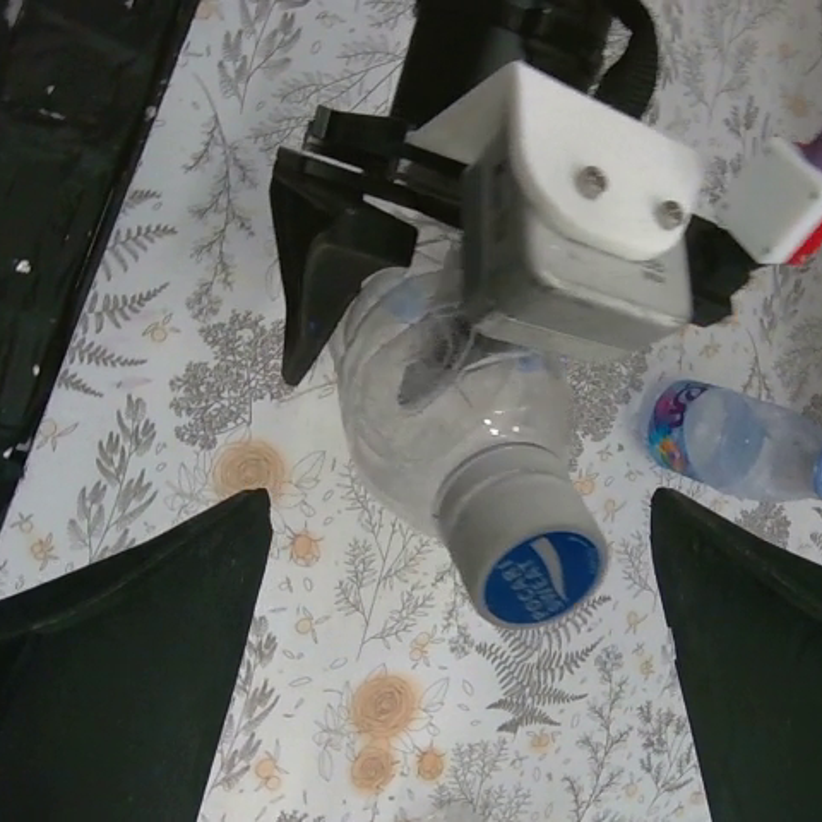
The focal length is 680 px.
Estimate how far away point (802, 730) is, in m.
0.082
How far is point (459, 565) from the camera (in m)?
0.134
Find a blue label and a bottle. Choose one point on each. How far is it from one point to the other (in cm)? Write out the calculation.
Blue label: pixel (545, 574), depth ≈ 13.0 cm
Bottle: pixel (750, 449), depth ≈ 37.2 cm
Gap in the image plane ≈ 14.4 cm
Depth gap = 37.2 - 13.0 = 24.2 cm
Straight-line distance = √(gap in the image plane² + depth gap²) = √(14.4² + 24.2²) = 28.2 cm
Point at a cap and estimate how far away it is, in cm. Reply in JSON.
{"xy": [523, 538], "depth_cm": 12.5}
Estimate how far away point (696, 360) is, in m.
0.491
